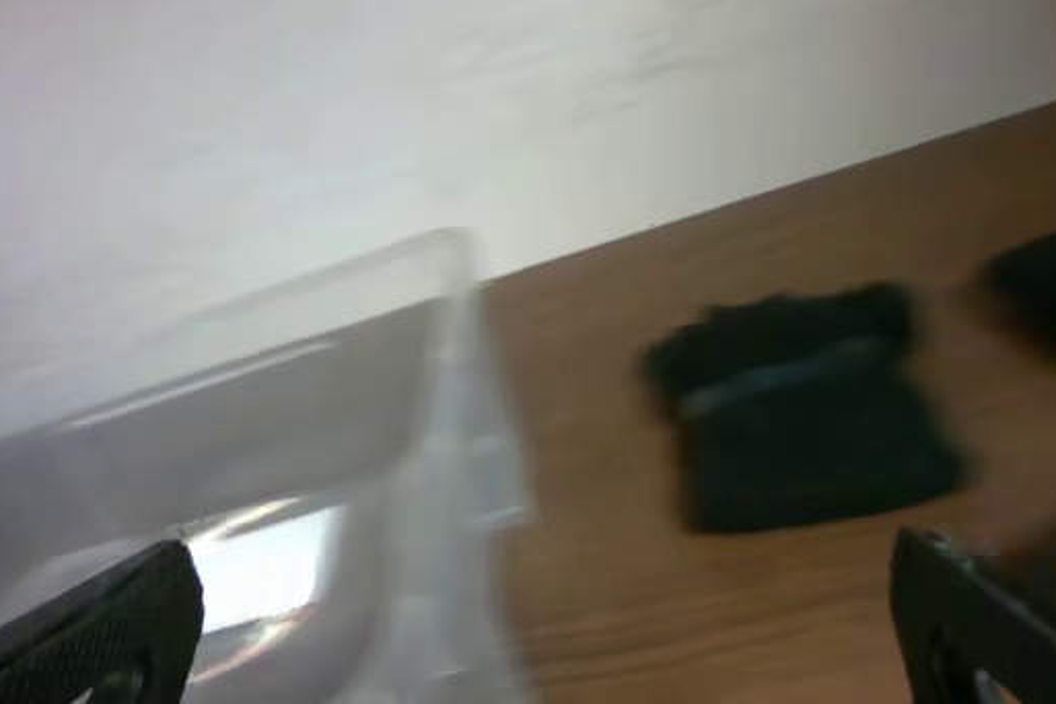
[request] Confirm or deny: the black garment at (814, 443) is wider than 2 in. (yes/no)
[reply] yes
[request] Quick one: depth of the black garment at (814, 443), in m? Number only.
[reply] 0.287
